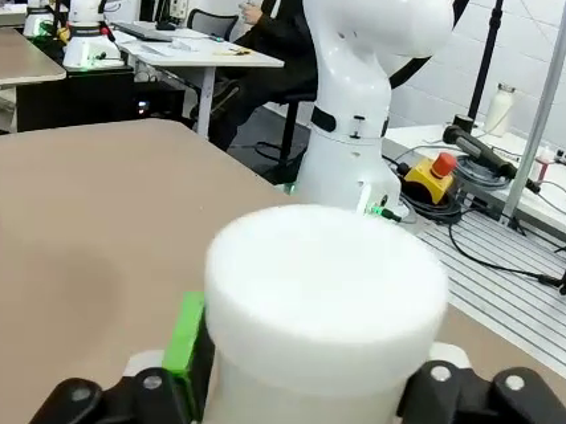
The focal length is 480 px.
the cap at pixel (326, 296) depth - 0.10 m
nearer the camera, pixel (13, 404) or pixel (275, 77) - pixel (13, 404)
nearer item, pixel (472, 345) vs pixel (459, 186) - pixel (472, 345)
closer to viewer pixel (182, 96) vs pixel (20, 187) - pixel (20, 187)
